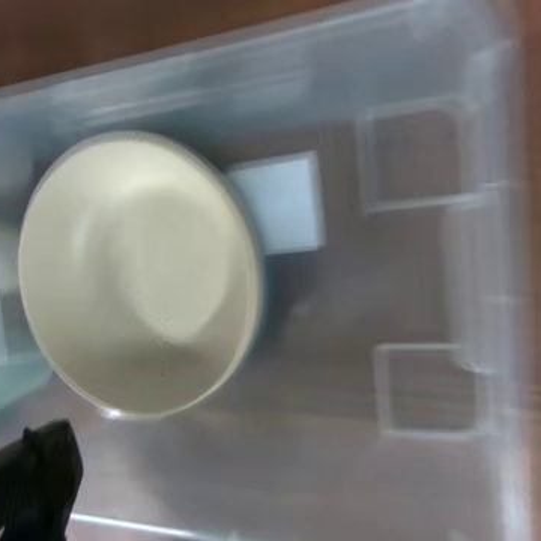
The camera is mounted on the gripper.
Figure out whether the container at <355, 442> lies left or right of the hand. right
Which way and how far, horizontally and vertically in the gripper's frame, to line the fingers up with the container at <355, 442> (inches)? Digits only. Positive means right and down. [1.3, 8.3]
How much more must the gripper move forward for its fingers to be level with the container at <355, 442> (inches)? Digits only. 8.6
